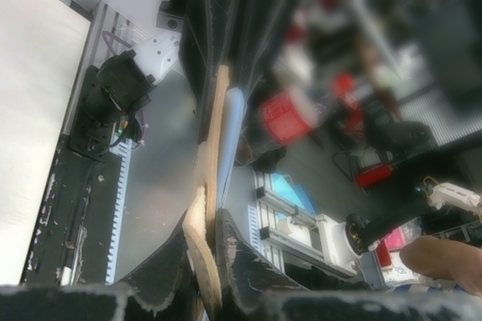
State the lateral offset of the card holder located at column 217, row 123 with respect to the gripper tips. With respect to the gripper tips, the lateral displacement of the card holder located at column 217, row 123 is 0.004 metres right.
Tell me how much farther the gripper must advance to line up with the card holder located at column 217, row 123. In the pointing direction, the distance still to close between the jaws and the card holder located at column 217, row 123 is 0.018 metres.
